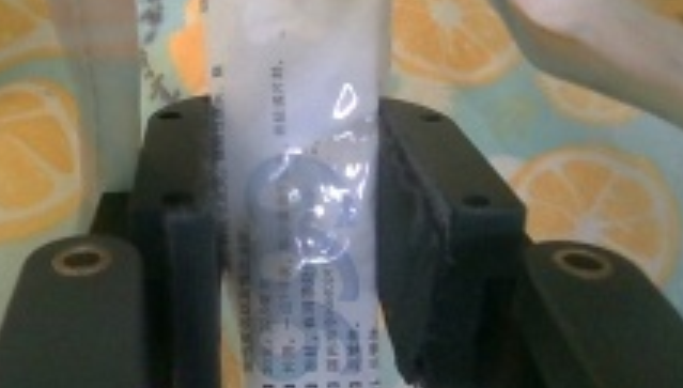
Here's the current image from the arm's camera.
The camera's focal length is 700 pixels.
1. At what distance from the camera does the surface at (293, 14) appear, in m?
Roughly 0.096 m.
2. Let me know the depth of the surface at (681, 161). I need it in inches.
Roughly 8.3 in.
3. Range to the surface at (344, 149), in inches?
Roughly 3.8 in.
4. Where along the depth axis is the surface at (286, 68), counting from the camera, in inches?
Roughly 3.8 in.
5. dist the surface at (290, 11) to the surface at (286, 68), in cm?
Roughly 0.8 cm.
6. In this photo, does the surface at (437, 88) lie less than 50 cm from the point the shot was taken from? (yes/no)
Yes.
